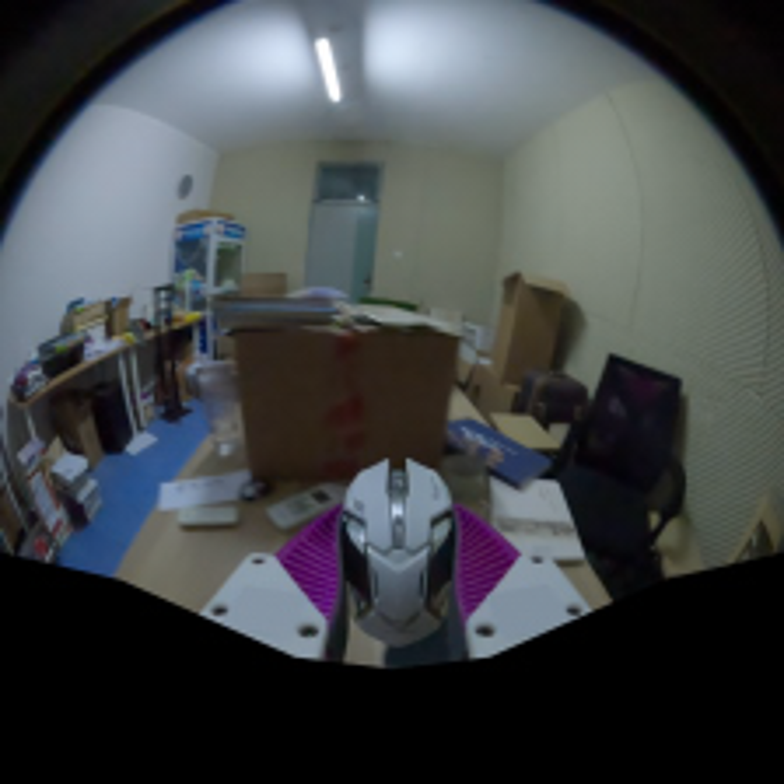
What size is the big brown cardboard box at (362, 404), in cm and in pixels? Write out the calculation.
Real span ≈ 38.8 cm
Endpoints: (243, 404), (446, 404)
Span in the image = 446 - 243 = 203 px
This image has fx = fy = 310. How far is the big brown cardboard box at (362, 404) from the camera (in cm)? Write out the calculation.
Distance = focal length · real span / span in the image = 310 · 38.8 / 203 = 59.3 cm
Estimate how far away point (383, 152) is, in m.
3.046
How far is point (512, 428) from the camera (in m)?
1.512
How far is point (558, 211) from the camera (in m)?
2.054
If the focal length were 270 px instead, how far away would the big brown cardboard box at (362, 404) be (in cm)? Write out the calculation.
Distance = focal length · real span / span in the image = 270 · 38.8 / 203 = 51.6 cm
